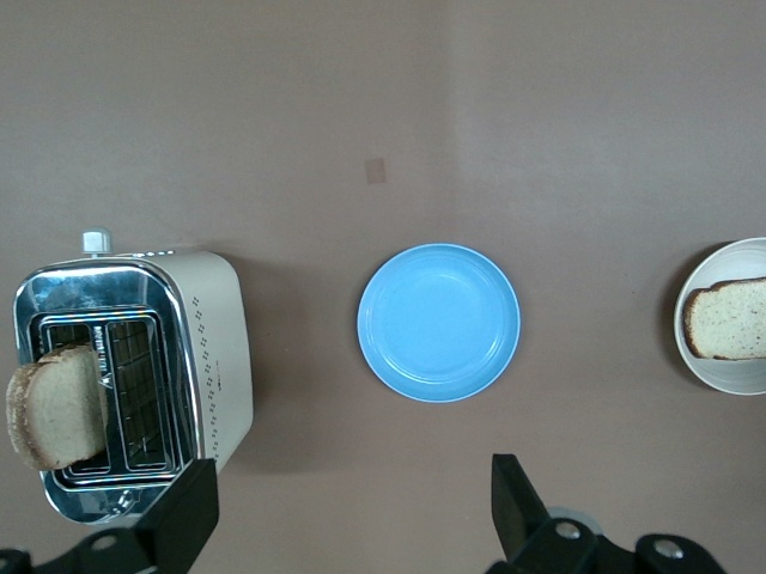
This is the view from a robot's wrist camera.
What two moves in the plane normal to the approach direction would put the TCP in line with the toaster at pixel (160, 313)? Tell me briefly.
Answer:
About 7 inches left and 1 inch up.
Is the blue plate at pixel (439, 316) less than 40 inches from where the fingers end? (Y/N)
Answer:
Y
